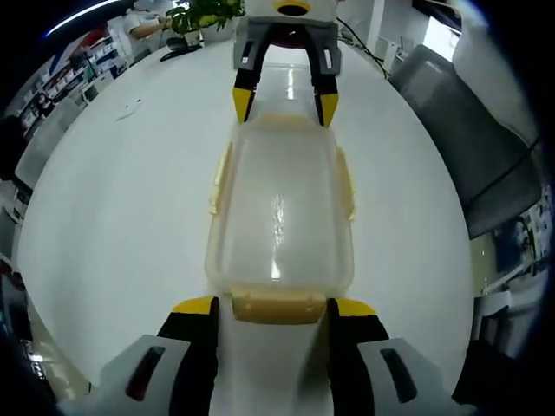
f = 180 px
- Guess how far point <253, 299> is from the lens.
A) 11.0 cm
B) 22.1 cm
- A
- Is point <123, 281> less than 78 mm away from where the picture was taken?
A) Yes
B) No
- B
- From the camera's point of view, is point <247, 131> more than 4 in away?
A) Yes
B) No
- A
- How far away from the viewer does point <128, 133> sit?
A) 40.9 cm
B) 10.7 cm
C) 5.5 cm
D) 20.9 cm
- D
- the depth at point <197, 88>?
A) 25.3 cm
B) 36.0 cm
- A
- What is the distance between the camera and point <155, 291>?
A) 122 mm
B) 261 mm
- A
